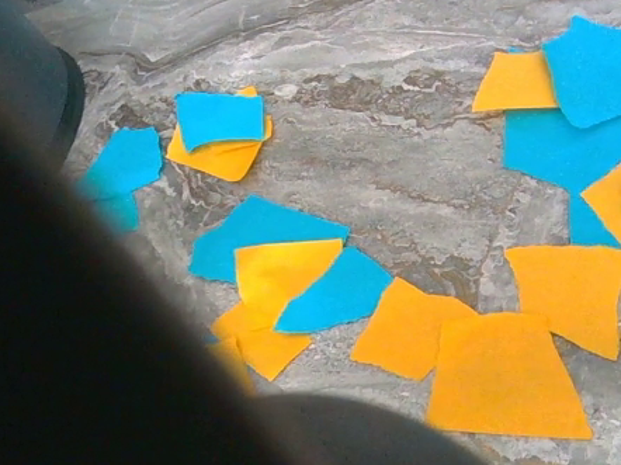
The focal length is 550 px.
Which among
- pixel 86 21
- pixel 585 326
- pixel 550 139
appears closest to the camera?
pixel 585 326

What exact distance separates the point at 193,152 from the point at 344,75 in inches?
4.45

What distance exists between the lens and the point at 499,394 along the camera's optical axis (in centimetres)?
23.9

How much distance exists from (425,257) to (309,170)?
0.094 meters

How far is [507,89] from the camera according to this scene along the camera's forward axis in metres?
0.312

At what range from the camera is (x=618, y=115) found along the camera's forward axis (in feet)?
0.931

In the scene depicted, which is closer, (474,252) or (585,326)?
(585,326)

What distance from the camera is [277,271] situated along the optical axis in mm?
307

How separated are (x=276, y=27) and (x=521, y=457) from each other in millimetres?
328

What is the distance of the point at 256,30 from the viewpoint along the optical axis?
1.374 feet

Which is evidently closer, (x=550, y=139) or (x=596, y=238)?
(x=596, y=238)

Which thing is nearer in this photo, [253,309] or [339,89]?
[253,309]

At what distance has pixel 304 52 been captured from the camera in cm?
38.9

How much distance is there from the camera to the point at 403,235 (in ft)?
0.965

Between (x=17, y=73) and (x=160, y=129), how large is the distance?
0.112 m

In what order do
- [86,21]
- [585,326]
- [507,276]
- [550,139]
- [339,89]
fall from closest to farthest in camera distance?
[585,326] < [507,276] < [550,139] < [339,89] < [86,21]

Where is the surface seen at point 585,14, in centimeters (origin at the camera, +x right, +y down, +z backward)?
(15.5, -12.3, -32.3)

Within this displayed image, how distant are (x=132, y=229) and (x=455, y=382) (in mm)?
228

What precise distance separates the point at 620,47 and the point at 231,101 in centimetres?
23.3

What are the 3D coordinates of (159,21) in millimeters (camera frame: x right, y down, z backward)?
(-127, -177, -468)

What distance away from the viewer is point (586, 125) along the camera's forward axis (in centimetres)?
28.4

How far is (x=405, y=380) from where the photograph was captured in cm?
25.6

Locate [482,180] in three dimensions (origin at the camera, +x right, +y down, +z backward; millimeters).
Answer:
(90, -27, -295)
